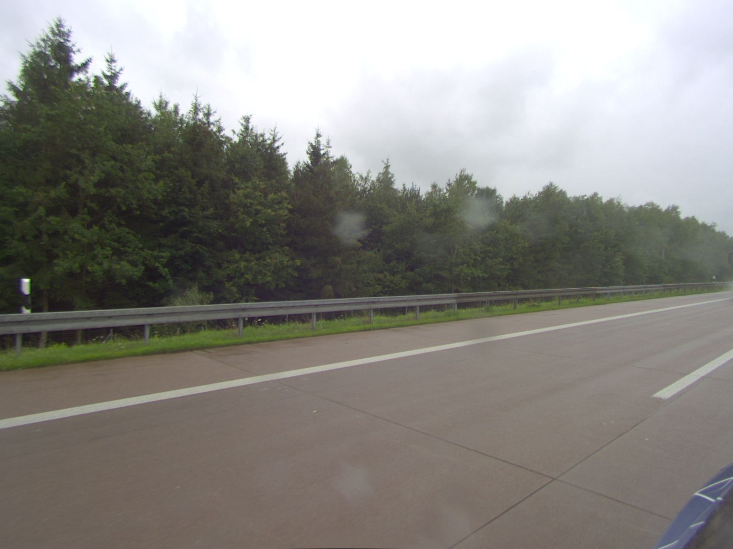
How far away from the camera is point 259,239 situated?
1003 inches

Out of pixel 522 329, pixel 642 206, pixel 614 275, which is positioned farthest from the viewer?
pixel 642 206

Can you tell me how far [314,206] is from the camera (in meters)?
30.1

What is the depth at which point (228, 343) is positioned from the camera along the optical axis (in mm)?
8935

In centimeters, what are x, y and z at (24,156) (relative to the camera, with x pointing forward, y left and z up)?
(2075, 1624, 541)

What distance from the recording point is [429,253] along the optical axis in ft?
124

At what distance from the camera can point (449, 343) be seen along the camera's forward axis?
30.8ft

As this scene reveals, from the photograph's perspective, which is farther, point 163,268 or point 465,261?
point 465,261

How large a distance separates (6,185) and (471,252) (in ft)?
107

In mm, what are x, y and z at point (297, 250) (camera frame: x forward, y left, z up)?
(30071, 4623, 1572)

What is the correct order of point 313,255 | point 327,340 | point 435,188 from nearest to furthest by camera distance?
1. point 327,340
2. point 313,255
3. point 435,188

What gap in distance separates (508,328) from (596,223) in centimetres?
6224

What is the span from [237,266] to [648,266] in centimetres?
6905

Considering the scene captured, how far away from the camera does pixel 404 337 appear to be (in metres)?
10.2

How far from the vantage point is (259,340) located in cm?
945

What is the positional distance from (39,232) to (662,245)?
289 feet

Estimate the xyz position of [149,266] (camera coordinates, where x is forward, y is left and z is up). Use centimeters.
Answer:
(2385, 1165, 44)

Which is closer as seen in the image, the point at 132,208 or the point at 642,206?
the point at 132,208

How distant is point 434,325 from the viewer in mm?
12525

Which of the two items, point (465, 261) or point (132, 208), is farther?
point (465, 261)

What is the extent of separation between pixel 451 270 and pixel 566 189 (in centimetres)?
3541

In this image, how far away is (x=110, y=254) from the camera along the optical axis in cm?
1909

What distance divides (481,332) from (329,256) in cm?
2042
